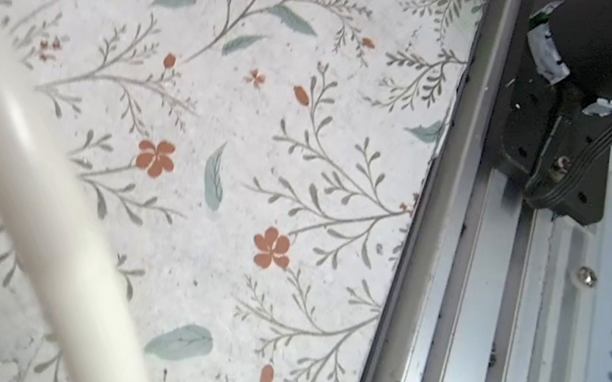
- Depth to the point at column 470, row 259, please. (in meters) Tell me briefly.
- The camera sees the point at column 470, row 259 at a depth of 0.285m.
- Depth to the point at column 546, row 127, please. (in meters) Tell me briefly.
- The camera sees the point at column 546, row 127 at a depth of 0.326m.
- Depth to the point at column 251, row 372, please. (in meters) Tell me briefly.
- The camera sees the point at column 251, row 372 at a depth of 0.199m.
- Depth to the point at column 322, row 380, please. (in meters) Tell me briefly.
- The camera sees the point at column 322, row 380 at a depth of 0.215m.
